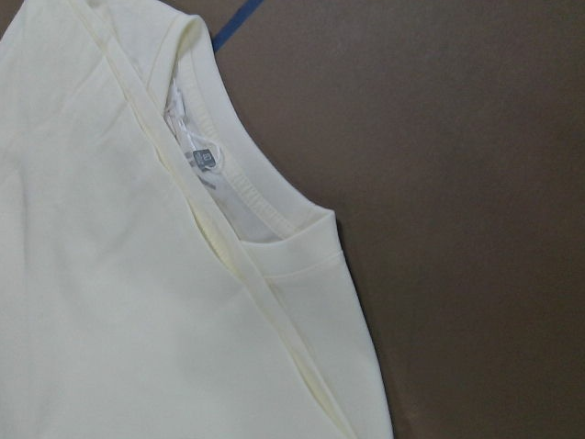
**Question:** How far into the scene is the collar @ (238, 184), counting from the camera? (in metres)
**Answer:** 0.264

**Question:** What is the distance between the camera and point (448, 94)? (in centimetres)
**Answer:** 21.9

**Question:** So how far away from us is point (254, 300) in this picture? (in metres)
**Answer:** 0.252

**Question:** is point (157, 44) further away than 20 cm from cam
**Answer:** Yes.

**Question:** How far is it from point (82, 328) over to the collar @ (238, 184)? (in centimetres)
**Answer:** 16.5

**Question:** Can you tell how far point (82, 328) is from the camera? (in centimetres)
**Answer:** 31.1

